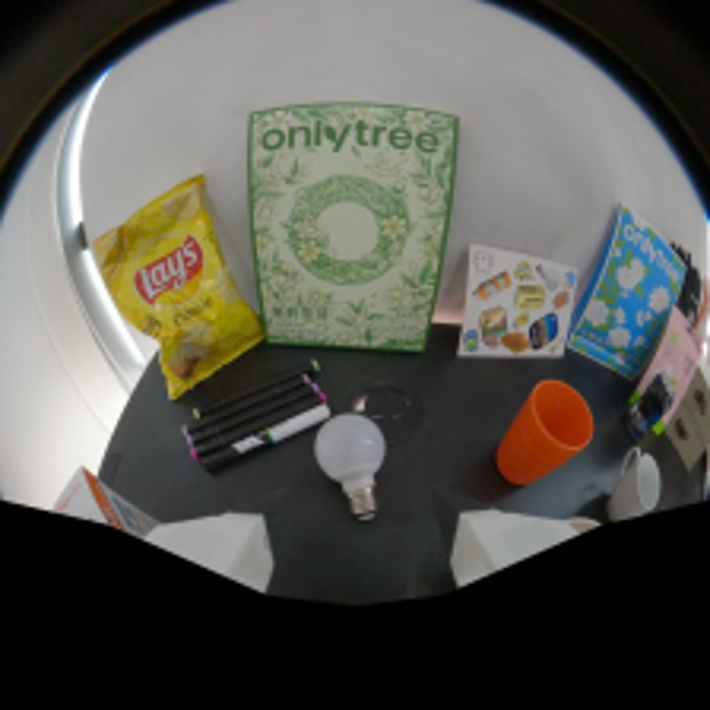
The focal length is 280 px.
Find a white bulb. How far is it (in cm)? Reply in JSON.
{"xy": [350, 448], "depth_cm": 19.5}
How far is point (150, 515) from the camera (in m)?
0.180
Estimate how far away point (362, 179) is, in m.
0.225
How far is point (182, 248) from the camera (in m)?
0.242
